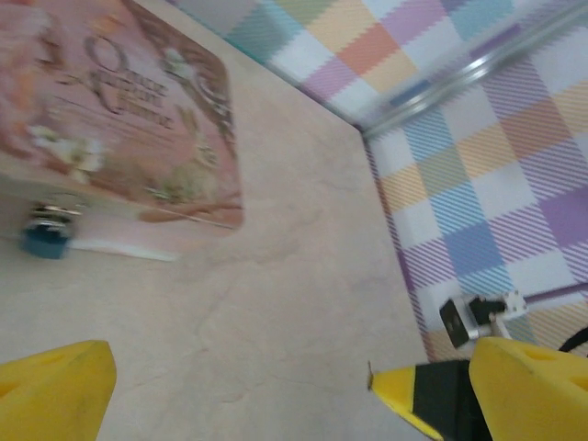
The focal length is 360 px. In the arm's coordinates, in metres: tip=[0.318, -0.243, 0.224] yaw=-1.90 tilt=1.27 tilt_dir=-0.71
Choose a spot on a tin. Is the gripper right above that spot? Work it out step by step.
Tin: at (119, 110)
Going straight down, the gripper lands at: (11, 430)
Error right in the picture ≈ -0.036 m (measured parallel to the ground, though from here the point appears right of the landing spot)
Error up in the picture ≈ 0.166 m
Picture right, in the arm's axes = (cos(yaw), sin(yaw)) = (cos(-1.90), sin(-1.90)) = (-0.323, -0.946)
Picture up, in the arm's axes = (-sin(yaw), cos(yaw)) = (0.946, -0.323)
Move = error right * picture right + error up * picture up = -0.036 * (-0.323, -0.946) + 0.166 * (0.946, -0.323) = (0.169, -0.020) m
New position = tip + move = (0.318, -0.243) + (0.169, -0.020) = (0.487, -0.263) m
Length of the move = sqrt(0.169^2 + (-0.020)^2) = 0.170 m
Lined up (within 0.02 m)? 0.170 >= 0.02, so no
